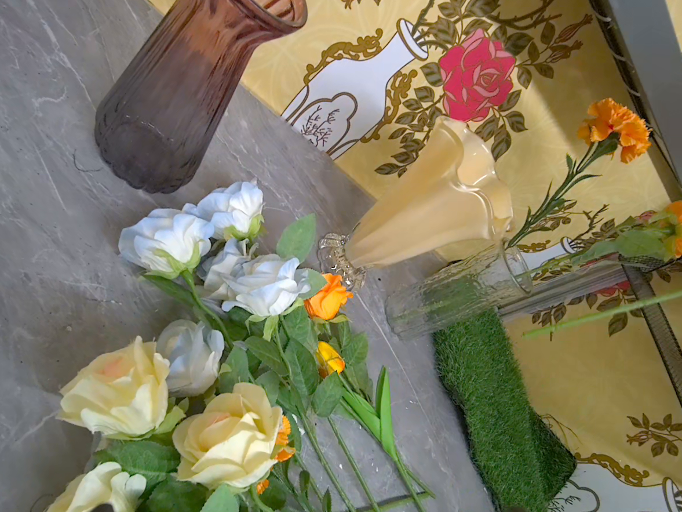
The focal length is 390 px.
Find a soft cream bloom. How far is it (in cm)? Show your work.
Location: (116, 396)
Endpoints: (92, 361), (145, 433)
Size in the image = sqrt((145 - 92)^2 + (433 - 361)^2) = 89 px
Actual size ≈ 5.7 cm
Distance = focal length * actual size / size in the image = 390 * 5.7 / 89 = 25.0 cm
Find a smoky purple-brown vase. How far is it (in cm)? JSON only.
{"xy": [158, 116], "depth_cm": 34.0}
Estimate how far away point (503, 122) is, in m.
0.63
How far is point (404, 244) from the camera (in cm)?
47.7
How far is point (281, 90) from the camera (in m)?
0.62
